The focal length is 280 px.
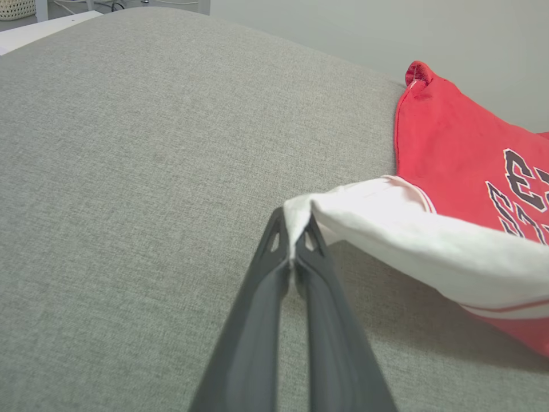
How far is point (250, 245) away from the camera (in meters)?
0.168

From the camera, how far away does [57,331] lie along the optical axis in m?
0.127

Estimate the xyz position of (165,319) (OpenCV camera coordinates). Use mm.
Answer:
(-54, 56, 140)

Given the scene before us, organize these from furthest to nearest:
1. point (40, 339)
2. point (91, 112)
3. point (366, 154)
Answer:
point (366, 154)
point (91, 112)
point (40, 339)

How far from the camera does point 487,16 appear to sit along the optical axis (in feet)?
1.644

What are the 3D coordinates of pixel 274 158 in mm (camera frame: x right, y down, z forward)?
(0, -36, 212)

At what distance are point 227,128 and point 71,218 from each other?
122 mm

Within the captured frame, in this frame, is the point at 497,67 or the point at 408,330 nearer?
the point at 408,330

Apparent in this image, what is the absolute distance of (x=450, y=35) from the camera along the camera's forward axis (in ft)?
1.768

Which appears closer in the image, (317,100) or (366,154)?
(366,154)

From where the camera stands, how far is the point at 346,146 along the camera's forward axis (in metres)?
0.240

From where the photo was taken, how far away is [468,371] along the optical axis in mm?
154

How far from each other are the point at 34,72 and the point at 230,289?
0.248 meters

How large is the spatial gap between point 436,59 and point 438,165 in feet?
1.572

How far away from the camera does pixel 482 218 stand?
210 millimetres

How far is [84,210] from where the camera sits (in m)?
0.160

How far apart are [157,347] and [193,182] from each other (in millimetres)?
97

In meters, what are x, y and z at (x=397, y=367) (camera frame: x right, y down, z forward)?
(0.066, 0.087, 0.149)

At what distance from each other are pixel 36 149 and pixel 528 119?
2.880 ft

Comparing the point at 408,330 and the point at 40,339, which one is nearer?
the point at 40,339

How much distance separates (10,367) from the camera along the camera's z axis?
0.385 feet

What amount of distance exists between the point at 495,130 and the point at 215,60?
33.0 centimetres

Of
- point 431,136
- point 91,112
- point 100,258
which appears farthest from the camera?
point 431,136
